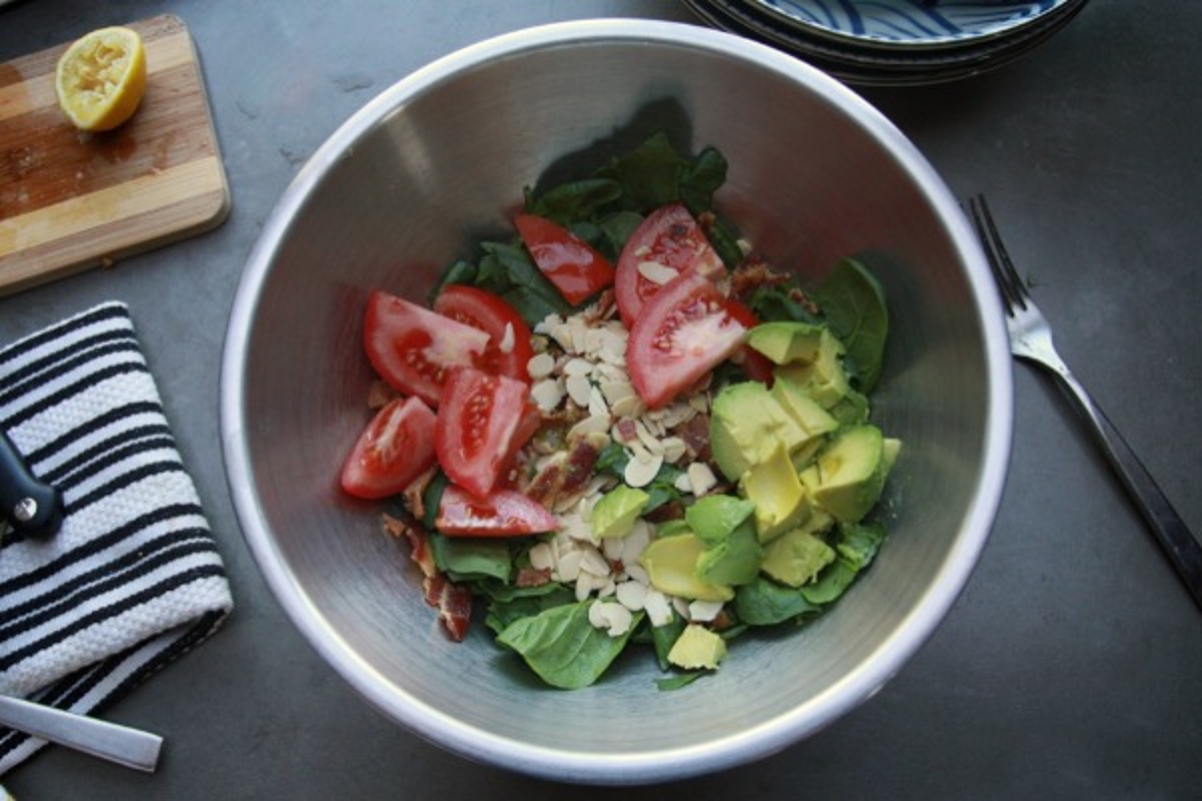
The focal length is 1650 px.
**Estimate the camera's range to the red tomato slice @ <680, 337>.
A: 65.7cm B: 31.7cm C: 136.0cm**
A

**Estimate the camera's range to the avocado chunk @ <750, 427>.
A: 88.2cm B: 62.9cm**
B

**Estimate the camera's range to the metal mixing bowl rim.
A: 29.5cm B: 15.5cm C: 56.4cm D: 107.7cm**
C

**Estimate the camera's range to the surface at <772, 73>.
A: 282.9cm B: 62.5cm C: 133.0cm**
B

**Estimate the camera's range to the squeezed lemon half.
A: 181.1cm B: 115.7cm C: 73.9cm D: 47.2cm**
C

**Estimate the camera's range to the surface at <555, 543>.
A: 16.1cm B: 40.8cm C: 25.7cm D: 64.8cm**
D

**From this vantage point, how far off is the surface at <1160, 583>?
A: 100.1cm B: 69.4cm**
B

